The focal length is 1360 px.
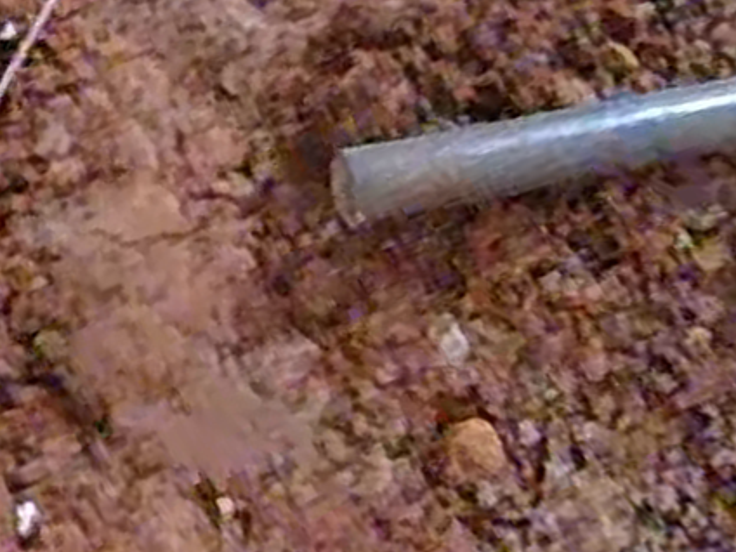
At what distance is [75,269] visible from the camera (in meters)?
0.387

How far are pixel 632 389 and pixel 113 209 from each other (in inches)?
6.11

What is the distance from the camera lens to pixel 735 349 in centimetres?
39.8

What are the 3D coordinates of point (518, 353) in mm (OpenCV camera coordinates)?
(41, 21, 397)

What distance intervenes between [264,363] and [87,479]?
0.059 meters

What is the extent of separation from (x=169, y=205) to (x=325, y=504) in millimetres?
97

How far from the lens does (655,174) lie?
404 millimetres

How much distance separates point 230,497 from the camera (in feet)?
1.259

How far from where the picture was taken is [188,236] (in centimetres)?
39.8

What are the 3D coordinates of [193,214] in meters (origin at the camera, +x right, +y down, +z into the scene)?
(-0.052, -0.018, 0.403)

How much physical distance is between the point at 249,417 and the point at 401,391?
1.72 inches

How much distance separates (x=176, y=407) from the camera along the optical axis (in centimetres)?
38.2

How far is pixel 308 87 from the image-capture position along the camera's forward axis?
1.363 ft

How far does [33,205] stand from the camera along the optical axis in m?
0.397

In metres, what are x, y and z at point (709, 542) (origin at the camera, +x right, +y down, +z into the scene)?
(0.090, 0.071, 0.397)

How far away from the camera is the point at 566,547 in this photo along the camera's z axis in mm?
391
